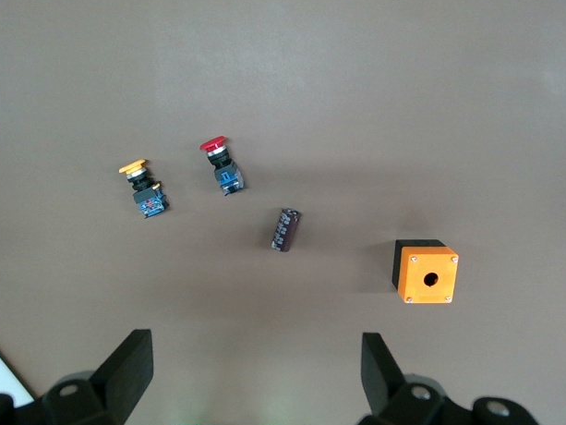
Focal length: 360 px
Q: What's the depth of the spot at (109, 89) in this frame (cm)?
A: Roughly 49.6 centimeters
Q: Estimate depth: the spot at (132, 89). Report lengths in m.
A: Roughly 0.497 meters
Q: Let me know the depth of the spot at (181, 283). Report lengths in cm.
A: Roughly 58.0 centimeters
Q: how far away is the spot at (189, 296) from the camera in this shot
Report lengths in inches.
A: Roughly 23.1 inches
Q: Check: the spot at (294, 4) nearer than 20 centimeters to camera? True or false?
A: False
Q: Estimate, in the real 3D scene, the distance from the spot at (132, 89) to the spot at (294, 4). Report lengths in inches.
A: Roughly 9.8 inches
